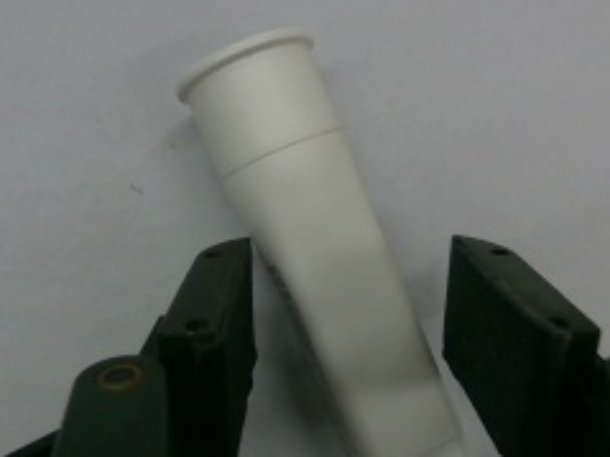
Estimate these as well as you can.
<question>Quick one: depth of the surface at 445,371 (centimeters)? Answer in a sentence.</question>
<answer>It's 11.1 centimetres away.</answer>
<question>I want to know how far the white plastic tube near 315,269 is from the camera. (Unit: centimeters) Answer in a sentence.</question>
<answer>The depth is 10.5 centimetres.</answer>
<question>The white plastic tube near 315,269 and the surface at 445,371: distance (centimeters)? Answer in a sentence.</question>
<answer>They're about 3.4 centimetres apart.</answer>
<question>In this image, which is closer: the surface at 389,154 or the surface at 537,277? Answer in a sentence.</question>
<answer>The surface at 537,277 sits closer.</answer>
